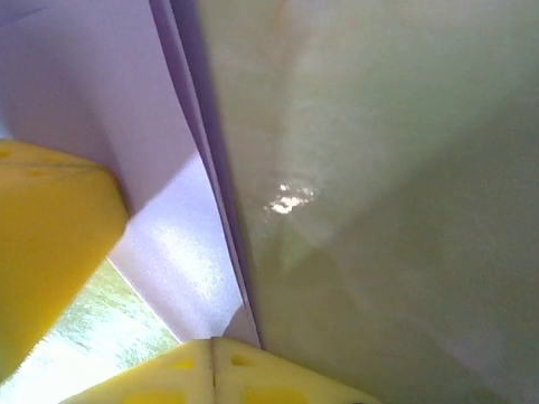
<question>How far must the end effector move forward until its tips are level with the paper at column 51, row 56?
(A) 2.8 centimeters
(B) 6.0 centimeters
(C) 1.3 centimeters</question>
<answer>(A) 2.8 centimeters</answer>
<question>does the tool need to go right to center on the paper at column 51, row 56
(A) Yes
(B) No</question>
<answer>(B) No</answer>
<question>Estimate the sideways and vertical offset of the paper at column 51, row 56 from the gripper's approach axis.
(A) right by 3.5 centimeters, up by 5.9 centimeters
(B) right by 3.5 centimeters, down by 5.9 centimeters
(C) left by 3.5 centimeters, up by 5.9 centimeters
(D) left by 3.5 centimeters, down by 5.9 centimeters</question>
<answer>(C) left by 3.5 centimeters, up by 5.9 centimeters</answer>
